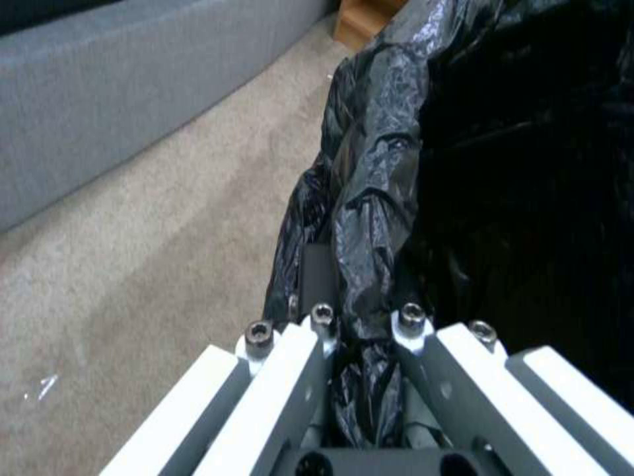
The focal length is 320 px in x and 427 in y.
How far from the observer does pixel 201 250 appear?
0.502m

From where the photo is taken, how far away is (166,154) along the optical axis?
579 millimetres

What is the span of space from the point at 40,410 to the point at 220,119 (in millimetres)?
470

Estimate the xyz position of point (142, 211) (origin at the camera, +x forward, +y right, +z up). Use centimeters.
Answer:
(50.6, -27.5, 3.1)

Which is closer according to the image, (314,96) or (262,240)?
(262,240)

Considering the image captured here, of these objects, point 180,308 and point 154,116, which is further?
point 154,116

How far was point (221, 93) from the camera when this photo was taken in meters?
0.687

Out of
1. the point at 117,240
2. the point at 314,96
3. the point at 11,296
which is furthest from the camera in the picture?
the point at 314,96

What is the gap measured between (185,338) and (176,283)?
0.225 feet

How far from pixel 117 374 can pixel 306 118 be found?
1.827ft

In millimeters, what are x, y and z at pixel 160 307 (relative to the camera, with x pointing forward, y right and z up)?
(439, -214, -72)

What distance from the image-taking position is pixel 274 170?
0.644m

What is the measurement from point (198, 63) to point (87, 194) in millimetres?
253

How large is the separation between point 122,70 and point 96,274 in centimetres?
22.1

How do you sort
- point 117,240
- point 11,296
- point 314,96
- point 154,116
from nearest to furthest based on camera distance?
point 11,296 < point 117,240 < point 154,116 < point 314,96

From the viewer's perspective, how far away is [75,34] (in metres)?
0.395

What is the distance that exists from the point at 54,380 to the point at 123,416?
8.3 cm

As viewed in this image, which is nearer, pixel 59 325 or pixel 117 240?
pixel 59 325

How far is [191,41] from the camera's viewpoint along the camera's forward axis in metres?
0.554

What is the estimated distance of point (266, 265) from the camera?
52.6cm

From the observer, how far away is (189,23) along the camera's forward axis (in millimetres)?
533

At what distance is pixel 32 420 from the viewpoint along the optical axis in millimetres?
338

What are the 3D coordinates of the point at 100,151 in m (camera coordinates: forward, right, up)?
(0.485, -0.330, 0.097)
